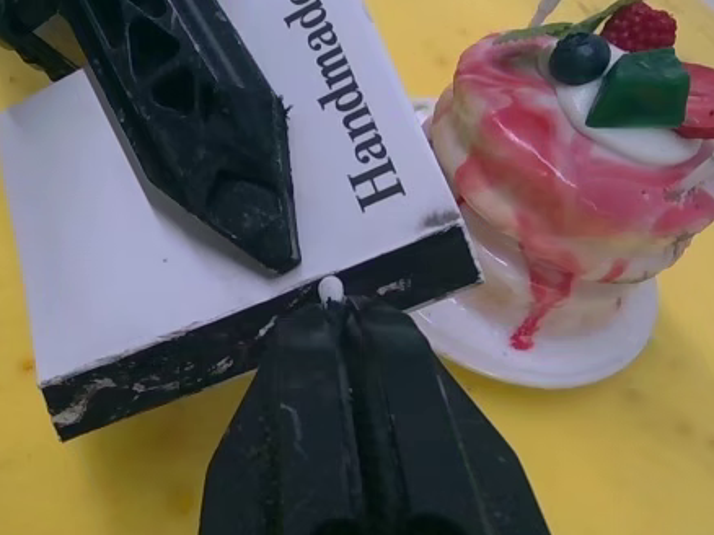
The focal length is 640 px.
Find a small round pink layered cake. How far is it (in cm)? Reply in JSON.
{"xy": [571, 212], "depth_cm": 15.9}
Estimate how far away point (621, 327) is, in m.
0.198
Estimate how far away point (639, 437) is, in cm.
19.5
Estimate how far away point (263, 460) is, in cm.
6.7
